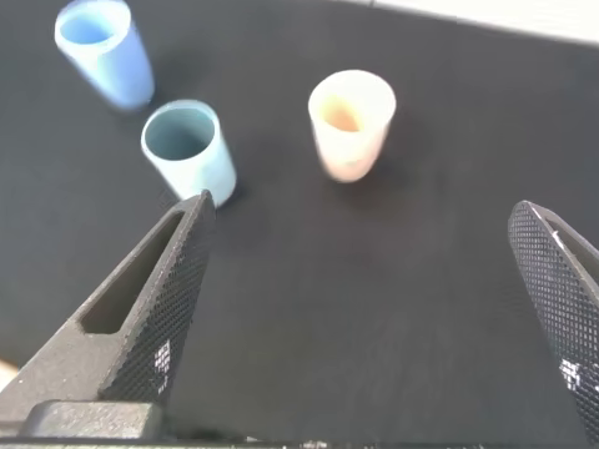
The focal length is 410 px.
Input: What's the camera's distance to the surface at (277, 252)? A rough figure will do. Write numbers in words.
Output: Forty-four centimetres
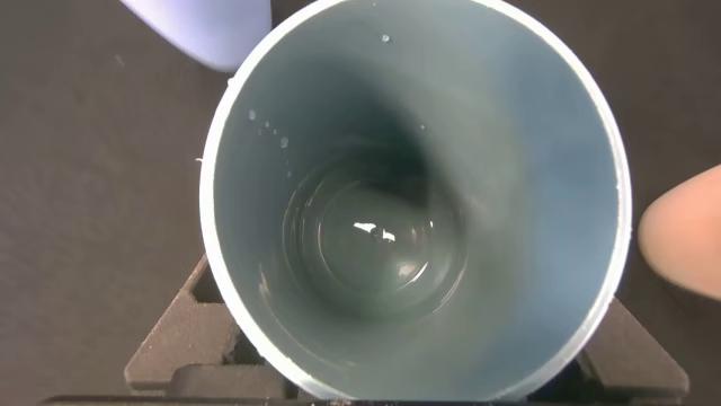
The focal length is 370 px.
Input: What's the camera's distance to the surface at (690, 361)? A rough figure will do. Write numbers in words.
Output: Nineteen centimetres
